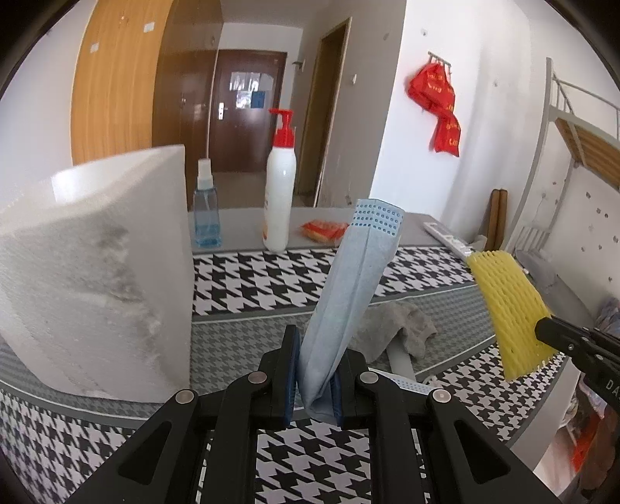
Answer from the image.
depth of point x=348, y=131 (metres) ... 1.525
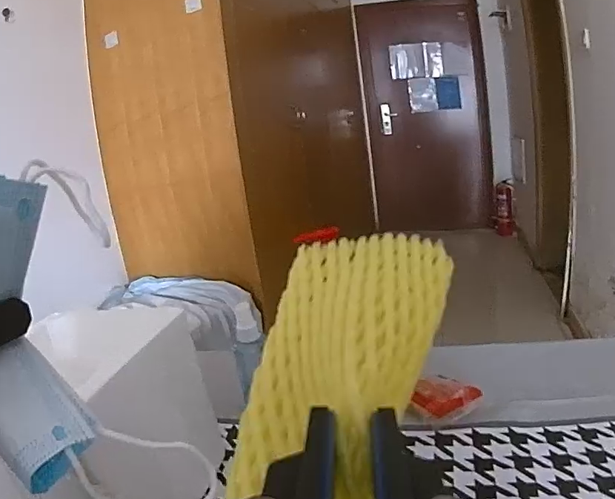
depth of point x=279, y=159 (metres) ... 1.832
